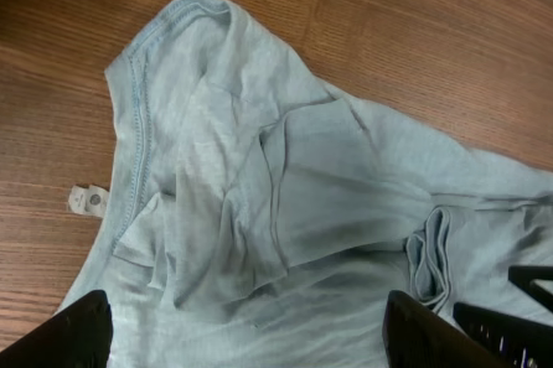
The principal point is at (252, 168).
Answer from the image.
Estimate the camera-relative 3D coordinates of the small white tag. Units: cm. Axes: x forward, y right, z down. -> (23.6, -9.7, 1.8)
